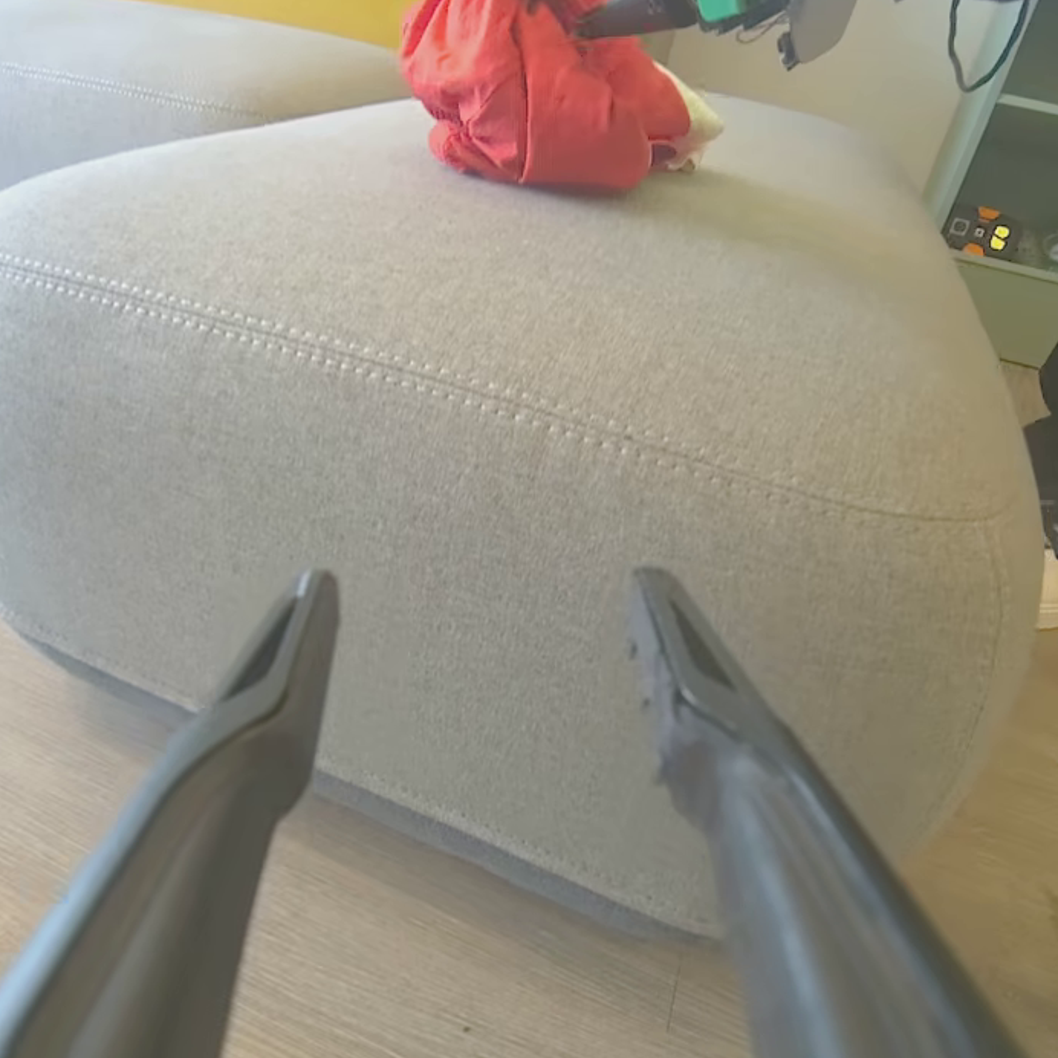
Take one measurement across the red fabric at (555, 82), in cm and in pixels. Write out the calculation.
Real size ~ 14.0 cm
Endpoints: (408, 82), (670, 82)
Size in pixels = 670 - 408 = 262 px
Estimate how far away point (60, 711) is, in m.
0.532
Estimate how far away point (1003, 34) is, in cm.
132.7
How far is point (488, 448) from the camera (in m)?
0.280
